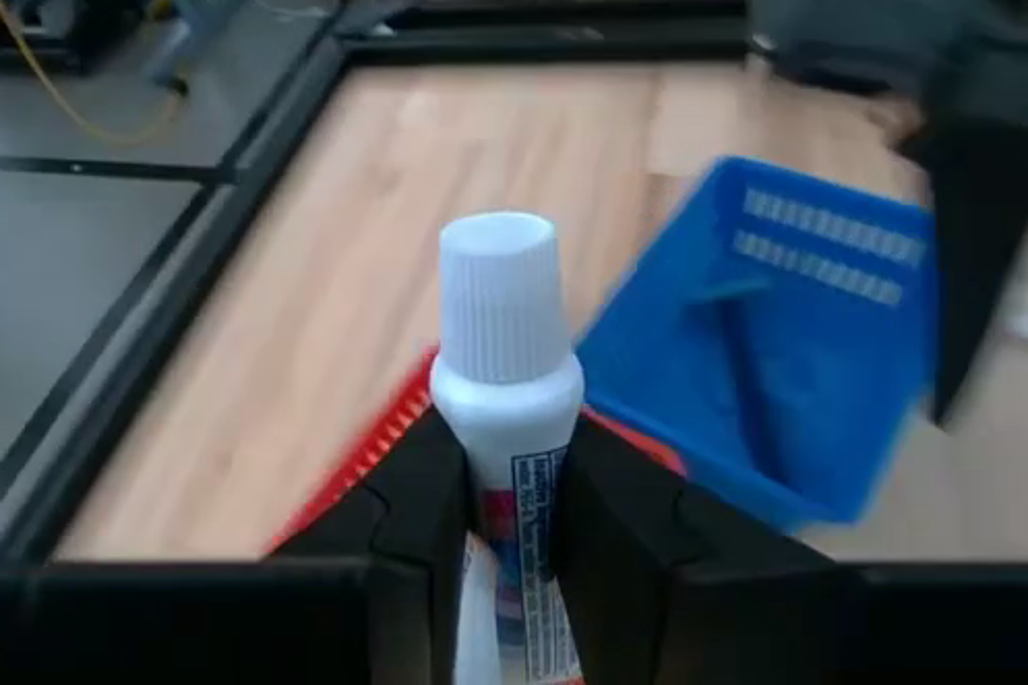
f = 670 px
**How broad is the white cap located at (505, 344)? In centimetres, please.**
1.5cm

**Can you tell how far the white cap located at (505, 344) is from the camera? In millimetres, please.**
82mm

